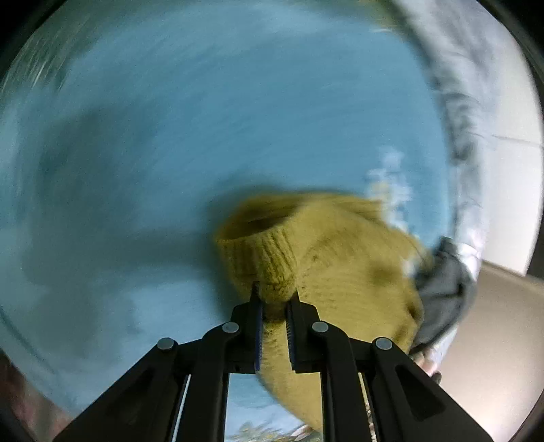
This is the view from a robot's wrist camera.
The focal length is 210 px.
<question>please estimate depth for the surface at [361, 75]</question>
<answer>16.2 centimetres</answer>
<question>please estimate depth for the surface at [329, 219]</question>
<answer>15.6 centimetres</answer>
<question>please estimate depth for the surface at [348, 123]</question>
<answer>16.0 centimetres</answer>
